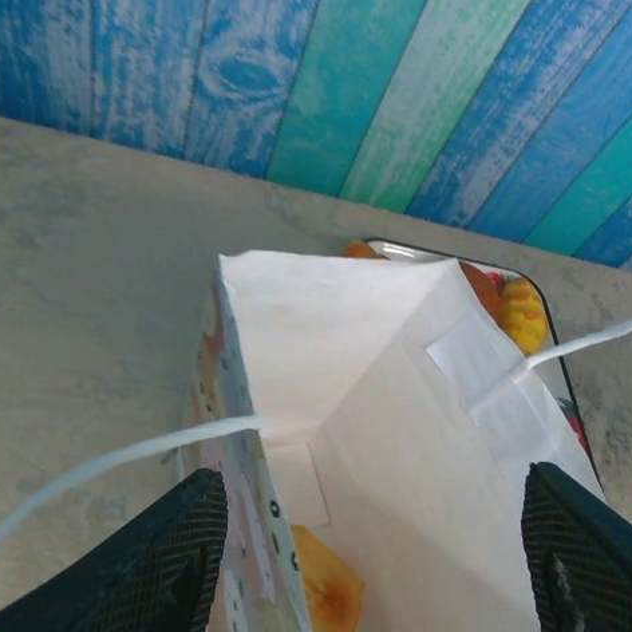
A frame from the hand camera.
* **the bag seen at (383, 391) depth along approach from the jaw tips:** 196mm.
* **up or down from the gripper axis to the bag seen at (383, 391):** Down.
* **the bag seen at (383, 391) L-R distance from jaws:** Right by 5mm.
